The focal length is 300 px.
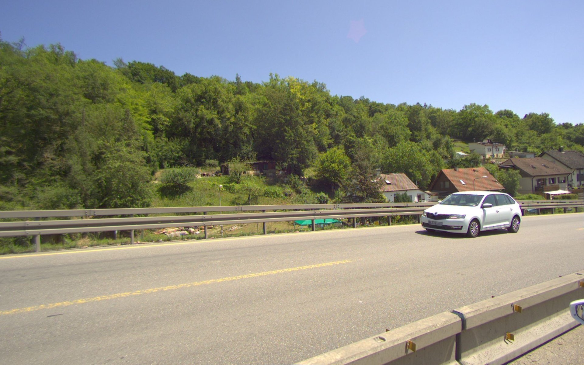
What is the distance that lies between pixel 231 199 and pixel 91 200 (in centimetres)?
2113

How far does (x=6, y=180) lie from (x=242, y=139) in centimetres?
4281

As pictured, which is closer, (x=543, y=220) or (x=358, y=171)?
(x=543, y=220)

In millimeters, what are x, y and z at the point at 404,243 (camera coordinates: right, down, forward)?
(2925, 1502, 7937)

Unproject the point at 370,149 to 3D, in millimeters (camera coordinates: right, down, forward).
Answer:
(19060, -8492, 75013)

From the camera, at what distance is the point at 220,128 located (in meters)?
70.0

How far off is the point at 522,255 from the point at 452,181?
2242 inches

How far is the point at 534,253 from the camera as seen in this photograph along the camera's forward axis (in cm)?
686

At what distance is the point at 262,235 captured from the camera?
8.97 meters

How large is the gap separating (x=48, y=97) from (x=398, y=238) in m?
50.1

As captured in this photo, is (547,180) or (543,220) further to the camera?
(547,180)

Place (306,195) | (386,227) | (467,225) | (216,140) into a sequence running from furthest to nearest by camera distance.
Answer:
(216,140) > (306,195) > (386,227) > (467,225)

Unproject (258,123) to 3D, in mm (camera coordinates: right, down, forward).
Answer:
(-8789, -14535, 73991)

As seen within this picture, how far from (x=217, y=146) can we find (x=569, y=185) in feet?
279

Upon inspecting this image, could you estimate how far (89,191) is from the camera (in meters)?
36.0

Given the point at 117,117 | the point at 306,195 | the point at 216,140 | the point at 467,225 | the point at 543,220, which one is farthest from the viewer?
the point at 216,140

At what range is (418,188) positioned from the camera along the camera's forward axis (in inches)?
2168

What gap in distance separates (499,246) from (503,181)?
65309mm

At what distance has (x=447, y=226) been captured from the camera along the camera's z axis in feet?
37.4

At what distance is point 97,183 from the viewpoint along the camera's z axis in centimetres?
4329

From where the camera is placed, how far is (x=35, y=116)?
38.4 meters

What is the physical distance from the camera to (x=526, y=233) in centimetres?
998

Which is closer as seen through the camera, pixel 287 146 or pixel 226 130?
pixel 287 146
